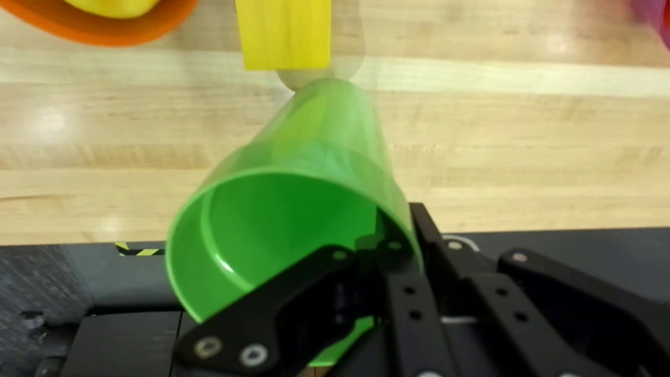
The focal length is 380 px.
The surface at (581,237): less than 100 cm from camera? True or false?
false
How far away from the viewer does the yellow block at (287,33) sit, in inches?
8.3 in from the camera.
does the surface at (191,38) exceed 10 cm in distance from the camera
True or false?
true
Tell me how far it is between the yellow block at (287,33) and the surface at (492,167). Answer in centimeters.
It's about 24.4 cm.
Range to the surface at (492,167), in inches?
The camera is 14.4 in from the surface at (492,167).
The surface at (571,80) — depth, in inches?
Looks like 12.2 in.
